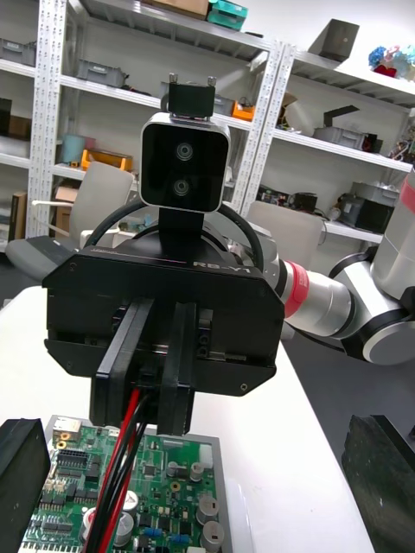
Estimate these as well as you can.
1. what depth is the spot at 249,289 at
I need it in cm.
The depth of the spot at 249,289 is 16.2 centimetres.
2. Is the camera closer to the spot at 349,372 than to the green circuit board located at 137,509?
no
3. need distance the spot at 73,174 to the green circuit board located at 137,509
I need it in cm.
Going straight from the spot at 73,174 to the green circuit board located at 137,509 covers 238.3 centimetres.
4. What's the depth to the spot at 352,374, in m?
Looking through the camera, the spot at 352,374 is about 2.297 metres away.
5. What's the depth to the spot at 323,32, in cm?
The spot at 323,32 lies at roughly 214.4 centimetres from the camera.
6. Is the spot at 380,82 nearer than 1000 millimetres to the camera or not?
no
